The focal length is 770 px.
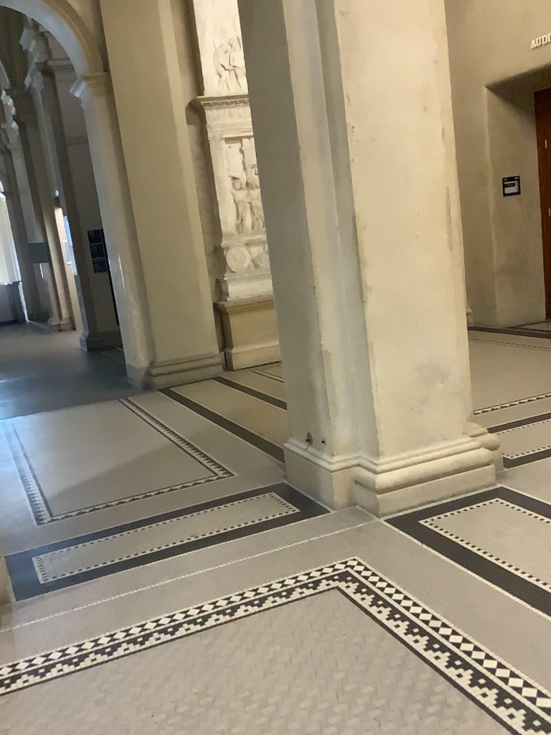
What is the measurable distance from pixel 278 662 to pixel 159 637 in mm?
520

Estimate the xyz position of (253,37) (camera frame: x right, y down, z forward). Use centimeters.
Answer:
(-11, -163, 383)

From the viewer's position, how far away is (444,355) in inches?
157

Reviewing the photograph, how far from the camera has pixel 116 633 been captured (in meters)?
2.97

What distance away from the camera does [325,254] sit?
3808 millimetres

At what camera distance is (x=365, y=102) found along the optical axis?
365 cm

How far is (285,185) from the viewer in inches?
156

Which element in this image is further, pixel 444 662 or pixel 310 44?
pixel 310 44

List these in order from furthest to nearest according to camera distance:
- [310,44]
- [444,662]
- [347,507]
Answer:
[347,507], [310,44], [444,662]

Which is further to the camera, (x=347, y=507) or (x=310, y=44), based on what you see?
(x=347, y=507)

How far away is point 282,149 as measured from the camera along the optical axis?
3.93 meters

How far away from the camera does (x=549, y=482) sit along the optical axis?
4045 mm

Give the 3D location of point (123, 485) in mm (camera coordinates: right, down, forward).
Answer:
(-948, 735, 4753)

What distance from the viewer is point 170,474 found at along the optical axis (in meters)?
4.87

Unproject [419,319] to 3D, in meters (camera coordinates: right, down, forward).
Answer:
(0.73, -0.24, 3.92)

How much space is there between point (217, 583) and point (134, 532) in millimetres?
857

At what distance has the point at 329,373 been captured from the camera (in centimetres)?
396

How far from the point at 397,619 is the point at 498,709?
616 mm

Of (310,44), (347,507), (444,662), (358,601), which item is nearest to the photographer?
(444,662)

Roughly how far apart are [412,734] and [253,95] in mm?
3057

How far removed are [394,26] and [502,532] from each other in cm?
240

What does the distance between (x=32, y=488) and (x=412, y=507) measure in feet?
7.95
